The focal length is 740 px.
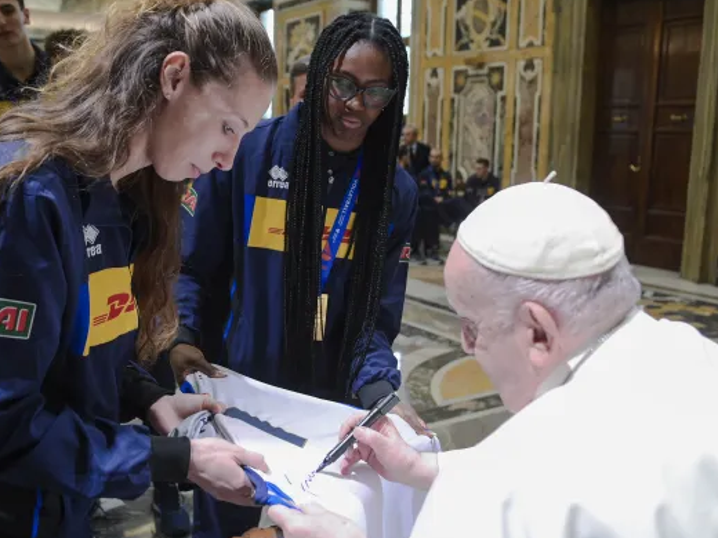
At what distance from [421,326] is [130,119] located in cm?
470

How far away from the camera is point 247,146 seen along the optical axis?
1.94m

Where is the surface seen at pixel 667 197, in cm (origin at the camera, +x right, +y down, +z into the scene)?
(331, -77, 809)

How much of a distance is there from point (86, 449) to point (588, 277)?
770 millimetres

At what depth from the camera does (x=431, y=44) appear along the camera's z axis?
1019 centimetres

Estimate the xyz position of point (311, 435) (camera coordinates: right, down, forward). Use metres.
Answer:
(-0.10, 0.36, 1.58)

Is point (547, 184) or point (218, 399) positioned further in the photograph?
point (218, 399)

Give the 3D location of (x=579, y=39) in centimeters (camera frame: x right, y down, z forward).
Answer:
(244, -256, 831)

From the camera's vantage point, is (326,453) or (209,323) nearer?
(326,453)

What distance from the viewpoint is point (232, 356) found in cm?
194

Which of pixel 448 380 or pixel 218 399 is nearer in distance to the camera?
pixel 218 399

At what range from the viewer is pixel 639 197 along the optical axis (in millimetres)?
8308

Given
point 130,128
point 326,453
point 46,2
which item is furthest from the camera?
point 46,2

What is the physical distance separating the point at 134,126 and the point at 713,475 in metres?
0.93

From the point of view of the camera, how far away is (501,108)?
9.26m

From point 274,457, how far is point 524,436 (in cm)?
64

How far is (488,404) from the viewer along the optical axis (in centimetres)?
407

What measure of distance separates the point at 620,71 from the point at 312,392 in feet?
24.8

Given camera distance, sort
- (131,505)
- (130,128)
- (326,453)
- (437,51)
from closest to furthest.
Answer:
(130,128) < (326,453) < (131,505) < (437,51)

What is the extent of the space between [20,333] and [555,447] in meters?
0.71

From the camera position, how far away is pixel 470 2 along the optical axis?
951 cm

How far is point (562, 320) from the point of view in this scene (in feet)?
3.58

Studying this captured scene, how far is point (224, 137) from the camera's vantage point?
4.02 feet
